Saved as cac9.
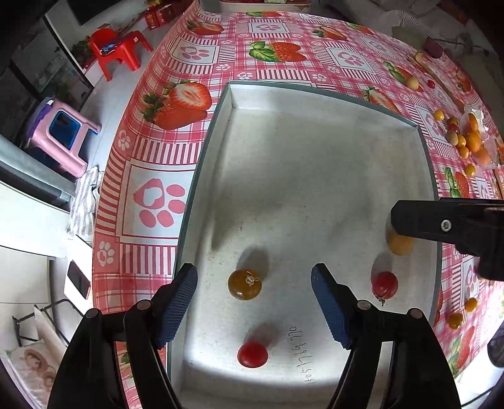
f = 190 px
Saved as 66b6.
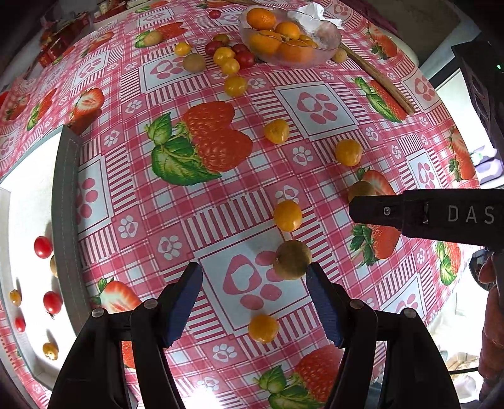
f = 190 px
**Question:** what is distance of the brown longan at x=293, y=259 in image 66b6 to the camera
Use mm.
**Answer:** 123 mm.

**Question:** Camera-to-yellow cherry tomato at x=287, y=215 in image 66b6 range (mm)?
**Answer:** 132 mm.

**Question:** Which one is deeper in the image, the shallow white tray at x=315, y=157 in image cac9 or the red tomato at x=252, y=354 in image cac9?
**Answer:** The shallow white tray.

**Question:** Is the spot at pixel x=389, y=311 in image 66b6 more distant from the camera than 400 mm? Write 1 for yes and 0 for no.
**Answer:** 0

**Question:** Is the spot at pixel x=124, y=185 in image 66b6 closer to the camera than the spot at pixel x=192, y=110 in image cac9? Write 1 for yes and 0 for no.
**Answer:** 1

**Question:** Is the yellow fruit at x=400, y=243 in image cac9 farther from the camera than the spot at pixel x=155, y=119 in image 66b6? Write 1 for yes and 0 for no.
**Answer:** 0

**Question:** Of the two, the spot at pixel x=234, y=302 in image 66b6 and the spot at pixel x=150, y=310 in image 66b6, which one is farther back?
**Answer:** The spot at pixel x=234, y=302 in image 66b6.

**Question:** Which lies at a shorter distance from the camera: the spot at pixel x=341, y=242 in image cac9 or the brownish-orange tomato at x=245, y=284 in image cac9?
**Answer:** The brownish-orange tomato at x=245, y=284 in image cac9.

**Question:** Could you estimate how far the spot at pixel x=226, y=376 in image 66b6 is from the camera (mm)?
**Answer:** 121 mm.

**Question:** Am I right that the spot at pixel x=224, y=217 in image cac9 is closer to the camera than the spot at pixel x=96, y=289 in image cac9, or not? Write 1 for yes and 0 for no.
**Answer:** 0

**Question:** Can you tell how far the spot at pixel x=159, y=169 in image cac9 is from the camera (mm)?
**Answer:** 161 mm.

